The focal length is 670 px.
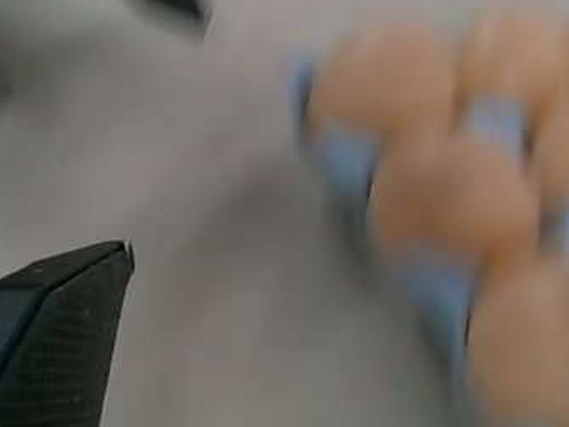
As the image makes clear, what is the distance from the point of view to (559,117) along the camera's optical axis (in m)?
0.205

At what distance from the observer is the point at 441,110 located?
0.207 metres

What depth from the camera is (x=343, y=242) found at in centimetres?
21.3

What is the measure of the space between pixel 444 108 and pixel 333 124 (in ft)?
0.117

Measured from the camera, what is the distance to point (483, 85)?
0.717 ft

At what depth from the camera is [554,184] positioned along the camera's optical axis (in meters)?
0.190

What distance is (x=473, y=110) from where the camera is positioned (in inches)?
8.21

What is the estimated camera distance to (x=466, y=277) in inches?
6.95

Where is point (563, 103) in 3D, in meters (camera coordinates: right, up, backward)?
(0.091, 0.036, -0.210)

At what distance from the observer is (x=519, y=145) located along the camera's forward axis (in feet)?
0.645

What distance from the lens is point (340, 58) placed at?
21.7cm

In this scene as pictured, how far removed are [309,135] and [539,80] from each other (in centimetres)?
8.1

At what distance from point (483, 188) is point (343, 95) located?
2.27 inches

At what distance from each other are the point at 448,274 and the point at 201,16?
0.128m

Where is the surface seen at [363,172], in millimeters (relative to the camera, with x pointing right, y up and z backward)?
(25, 13, -209)

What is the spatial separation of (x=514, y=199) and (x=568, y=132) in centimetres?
4.0

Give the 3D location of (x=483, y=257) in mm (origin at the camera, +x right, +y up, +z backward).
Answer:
(54, -12, -176)

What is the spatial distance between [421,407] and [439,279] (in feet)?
0.113
